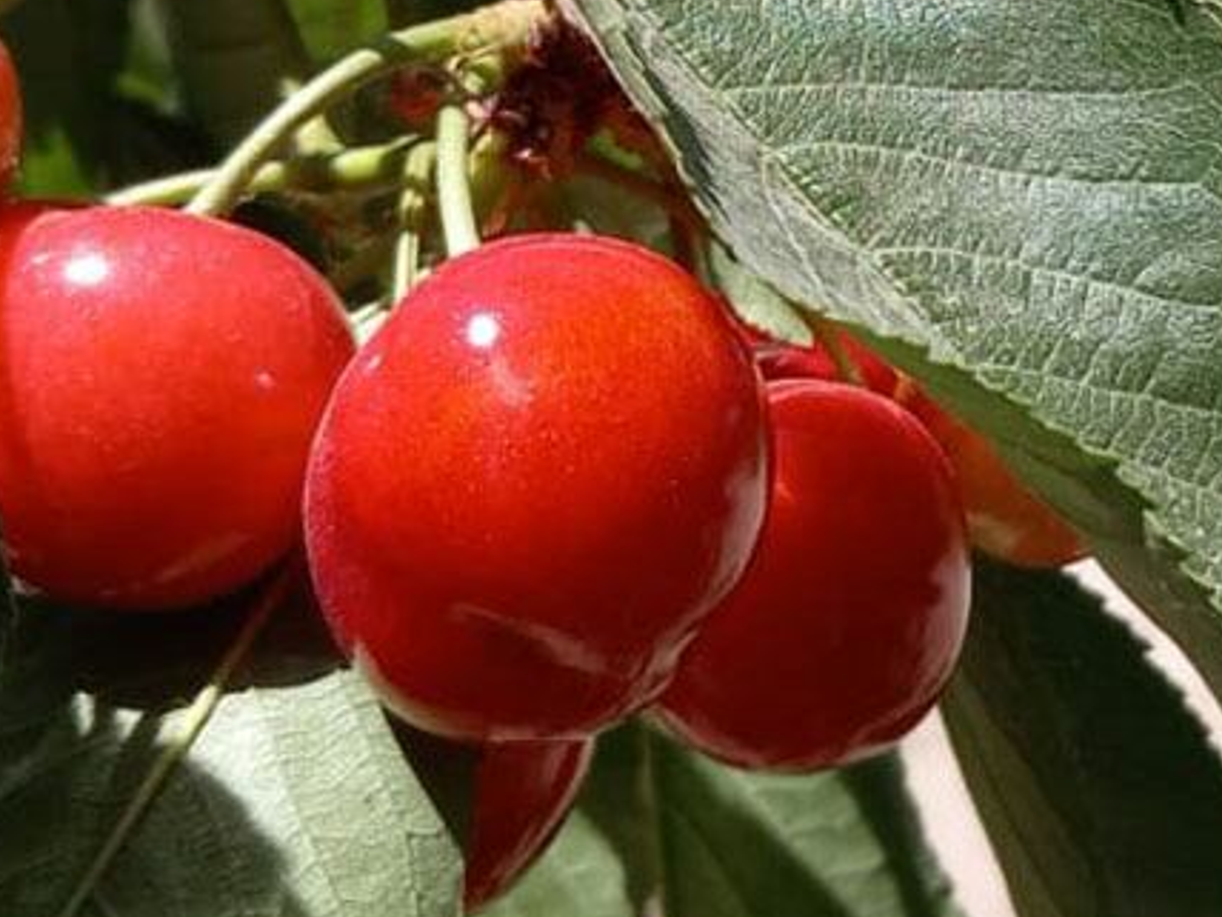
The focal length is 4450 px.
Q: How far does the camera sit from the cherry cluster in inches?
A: 8.7 in
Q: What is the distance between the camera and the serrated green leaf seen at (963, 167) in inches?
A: 8.4 in
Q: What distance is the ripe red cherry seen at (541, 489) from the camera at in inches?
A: 8.7 in
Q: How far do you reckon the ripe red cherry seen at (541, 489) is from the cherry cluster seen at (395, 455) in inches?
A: 0.3 in
